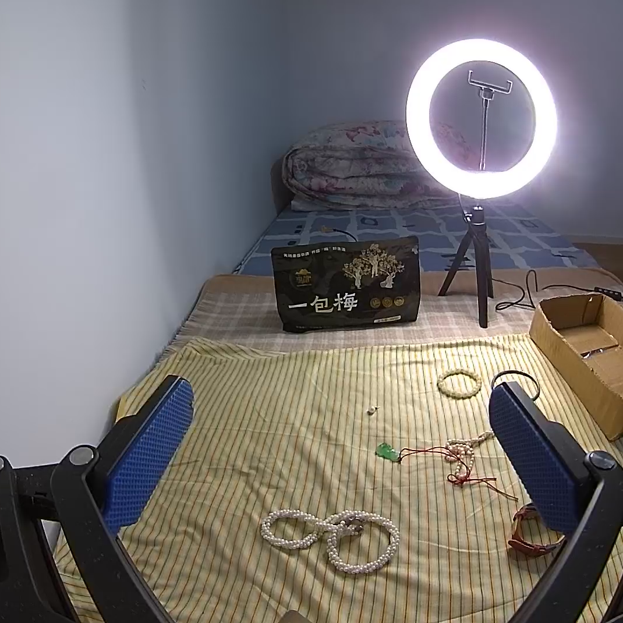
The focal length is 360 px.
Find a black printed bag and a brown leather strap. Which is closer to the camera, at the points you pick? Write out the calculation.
Black printed bag: at (346, 287), depth: about 57.6 cm
Brown leather strap: at (531, 538), depth: about 23.7 cm
Depths: 23.7 < 57.6
Answer: brown leather strap
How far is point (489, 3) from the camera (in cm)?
128.5
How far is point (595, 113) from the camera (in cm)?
147.9
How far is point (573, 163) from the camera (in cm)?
163.4
